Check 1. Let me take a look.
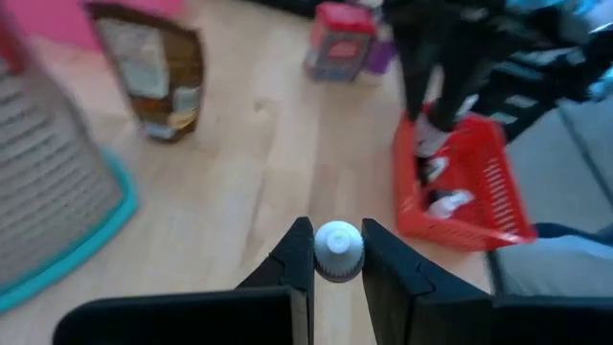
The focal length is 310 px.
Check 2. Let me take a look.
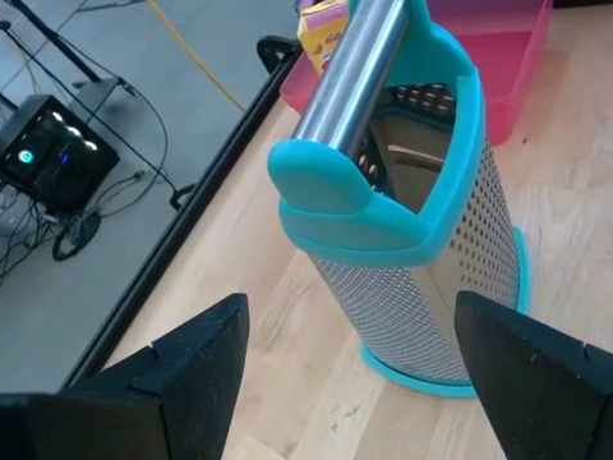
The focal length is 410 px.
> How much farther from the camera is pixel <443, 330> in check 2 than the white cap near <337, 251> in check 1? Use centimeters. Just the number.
13.6
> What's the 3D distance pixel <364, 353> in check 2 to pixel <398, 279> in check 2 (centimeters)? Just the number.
16.9
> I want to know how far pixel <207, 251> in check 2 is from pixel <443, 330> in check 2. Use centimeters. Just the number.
32.7
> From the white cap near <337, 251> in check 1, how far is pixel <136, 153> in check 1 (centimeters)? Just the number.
25.7
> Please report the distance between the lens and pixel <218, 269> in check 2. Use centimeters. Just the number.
46.4
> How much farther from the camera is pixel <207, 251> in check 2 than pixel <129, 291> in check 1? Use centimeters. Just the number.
27.1
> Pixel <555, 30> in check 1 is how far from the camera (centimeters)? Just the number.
20.4
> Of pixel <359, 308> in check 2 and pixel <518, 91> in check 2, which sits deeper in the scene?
pixel <518, 91> in check 2
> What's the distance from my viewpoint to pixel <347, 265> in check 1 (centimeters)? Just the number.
8.6
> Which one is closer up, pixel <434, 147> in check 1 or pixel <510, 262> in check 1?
pixel <434, 147> in check 1
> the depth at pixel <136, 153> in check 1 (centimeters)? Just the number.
27.9
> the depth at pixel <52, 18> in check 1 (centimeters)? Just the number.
31.0
